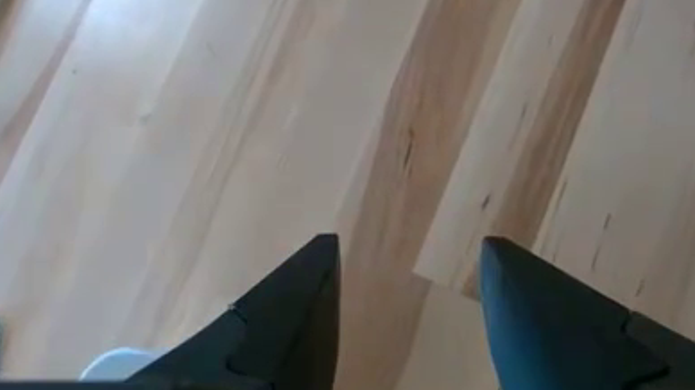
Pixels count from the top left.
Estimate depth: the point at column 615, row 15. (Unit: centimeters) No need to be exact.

Roughly 25 centimeters from the viewpoint.

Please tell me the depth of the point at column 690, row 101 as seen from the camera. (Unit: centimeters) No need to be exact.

That's 23 centimeters.

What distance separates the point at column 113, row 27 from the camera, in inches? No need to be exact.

Roughly 14 inches from the viewpoint.

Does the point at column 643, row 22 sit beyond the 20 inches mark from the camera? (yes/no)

no

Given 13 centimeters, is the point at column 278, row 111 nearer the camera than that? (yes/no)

no

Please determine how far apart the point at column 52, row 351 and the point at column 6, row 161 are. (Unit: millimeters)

130 millimeters

